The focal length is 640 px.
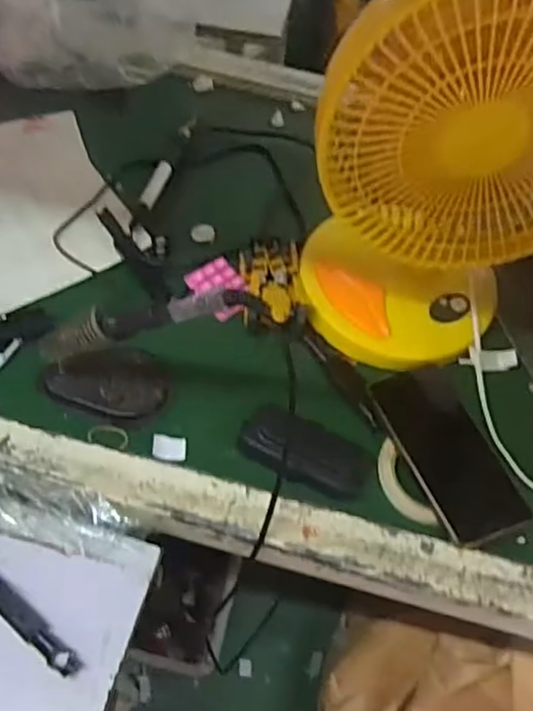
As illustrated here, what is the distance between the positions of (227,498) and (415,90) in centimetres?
31.3

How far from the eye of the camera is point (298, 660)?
1.086 meters

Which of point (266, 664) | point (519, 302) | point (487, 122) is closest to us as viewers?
point (487, 122)

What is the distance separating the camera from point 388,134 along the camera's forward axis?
1.529ft

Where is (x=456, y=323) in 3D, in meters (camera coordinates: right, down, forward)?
(0.177, -0.025, 0.634)

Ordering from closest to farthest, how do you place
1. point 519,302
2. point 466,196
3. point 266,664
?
point 466,196, point 519,302, point 266,664

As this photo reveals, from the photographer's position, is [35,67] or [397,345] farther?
[35,67]

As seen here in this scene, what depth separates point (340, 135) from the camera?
1.524 feet

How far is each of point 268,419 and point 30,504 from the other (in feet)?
0.698

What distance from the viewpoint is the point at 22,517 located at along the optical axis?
50.0 cm

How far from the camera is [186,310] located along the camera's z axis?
441 millimetres

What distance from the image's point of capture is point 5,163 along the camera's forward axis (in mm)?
712

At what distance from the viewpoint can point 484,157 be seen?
0.480m

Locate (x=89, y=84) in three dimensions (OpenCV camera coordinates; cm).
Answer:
(-20.3, -29.9, 77.8)

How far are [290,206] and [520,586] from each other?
0.457 meters

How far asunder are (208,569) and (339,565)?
56.2 cm

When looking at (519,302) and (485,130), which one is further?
(519,302)

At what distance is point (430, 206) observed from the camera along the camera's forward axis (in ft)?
1.680

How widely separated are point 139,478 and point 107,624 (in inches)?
4.75

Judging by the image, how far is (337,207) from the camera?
51.1 centimetres

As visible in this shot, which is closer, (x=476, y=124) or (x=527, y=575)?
(x=476, y=124)

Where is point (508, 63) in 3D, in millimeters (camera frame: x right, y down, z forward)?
(140, -166, 427)

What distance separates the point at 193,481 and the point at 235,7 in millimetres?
617
